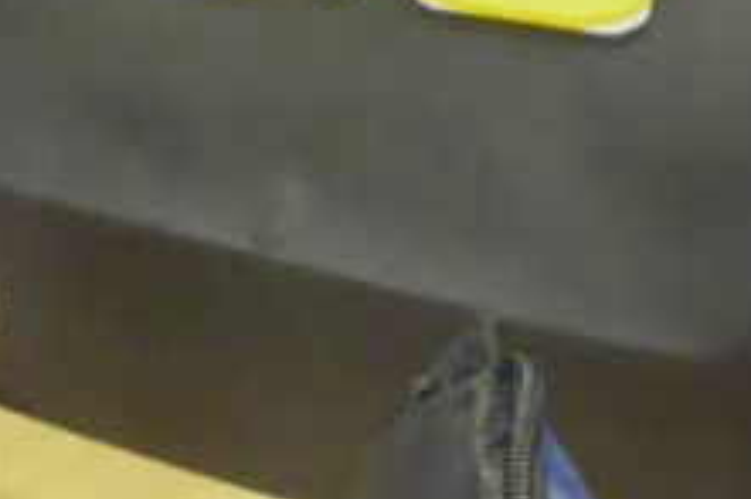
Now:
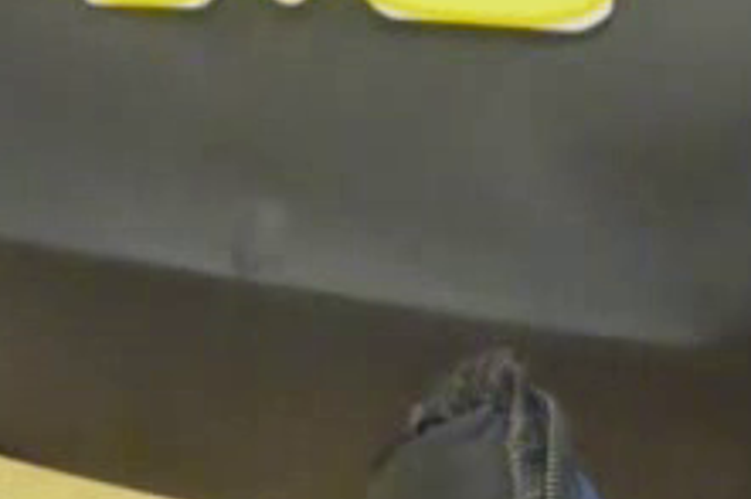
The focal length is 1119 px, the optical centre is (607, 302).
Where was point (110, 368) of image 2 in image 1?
[124, 333]
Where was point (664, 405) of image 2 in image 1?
[665, 415]
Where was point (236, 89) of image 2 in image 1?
[271, 67]
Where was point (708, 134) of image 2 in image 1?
[734, 147]
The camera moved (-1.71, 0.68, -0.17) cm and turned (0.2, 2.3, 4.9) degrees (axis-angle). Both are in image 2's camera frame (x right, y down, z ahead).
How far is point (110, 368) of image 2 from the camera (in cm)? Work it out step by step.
In image 1: (124, 333)
Lens distortion: too large to triangulate
Depth by eye ≈ 67.0 cm
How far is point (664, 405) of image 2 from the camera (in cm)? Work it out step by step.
In image 1: (665, 415)
Lens distortion: too large to triangulate
Depth by eye ≈ 60.9 cm
